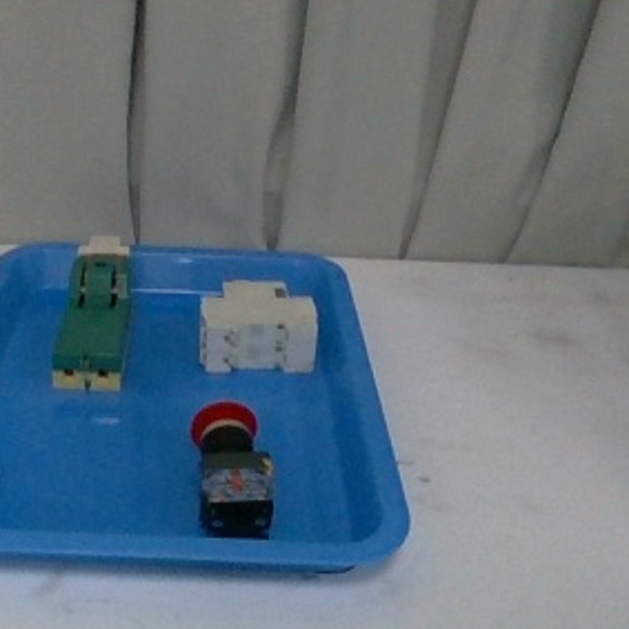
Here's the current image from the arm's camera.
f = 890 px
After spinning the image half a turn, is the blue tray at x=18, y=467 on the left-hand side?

no

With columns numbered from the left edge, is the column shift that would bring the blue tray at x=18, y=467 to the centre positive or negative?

positive

